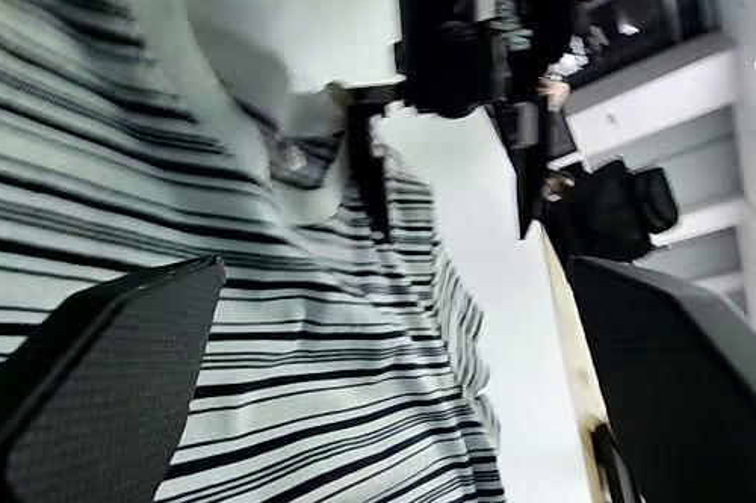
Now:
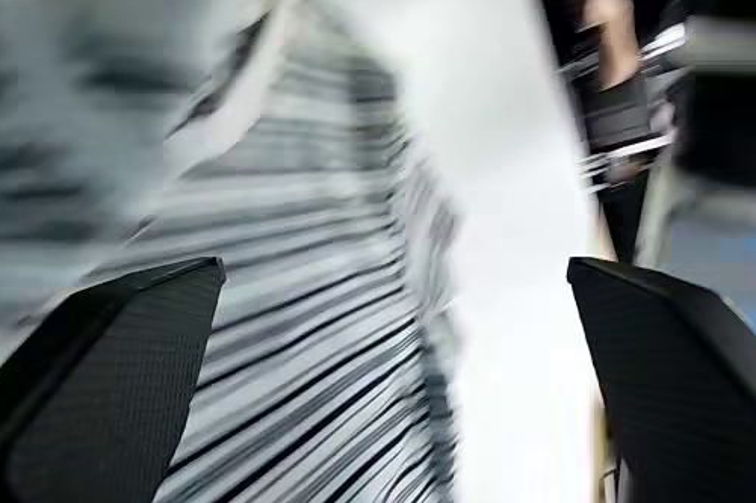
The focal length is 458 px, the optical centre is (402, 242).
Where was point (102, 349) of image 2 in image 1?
on the gripper
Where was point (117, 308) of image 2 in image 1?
on the gripper
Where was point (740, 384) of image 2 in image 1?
on the gripper
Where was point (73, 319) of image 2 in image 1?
on the gripper
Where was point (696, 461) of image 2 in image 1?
on the gripper
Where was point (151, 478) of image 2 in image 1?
on the gripper
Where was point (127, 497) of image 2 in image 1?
on the gripper
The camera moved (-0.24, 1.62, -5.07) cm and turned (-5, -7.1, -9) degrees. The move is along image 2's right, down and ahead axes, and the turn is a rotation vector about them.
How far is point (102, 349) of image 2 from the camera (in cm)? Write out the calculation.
Same point in image 1: it moves with the camera, so can't triangulate
Depth by eye ≈ 6.2 cm
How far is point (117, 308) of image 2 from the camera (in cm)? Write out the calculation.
Same point in image 1: it moves with the camera, so can't triangulate
Depth by eye ≈ 6.6 cm
